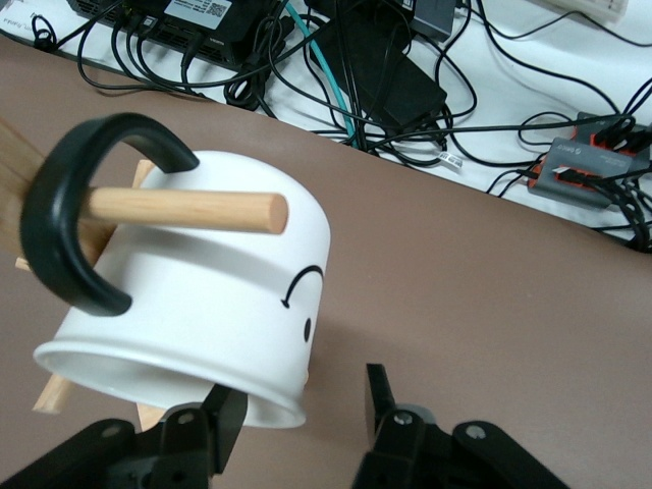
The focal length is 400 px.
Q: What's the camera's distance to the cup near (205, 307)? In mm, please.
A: Its depth is about 119 millimeters.
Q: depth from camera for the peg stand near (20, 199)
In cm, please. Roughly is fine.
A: Somewhere near 11 centimeters.
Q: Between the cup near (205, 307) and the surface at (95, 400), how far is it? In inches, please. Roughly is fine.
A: They're about 13 inches apart.
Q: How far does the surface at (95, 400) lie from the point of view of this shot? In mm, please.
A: I'd say 372 millimeters.
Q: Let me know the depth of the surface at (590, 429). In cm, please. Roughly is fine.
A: Roughly 39 centimeters from the viewpoint.
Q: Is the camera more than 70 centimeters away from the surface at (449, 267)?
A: No
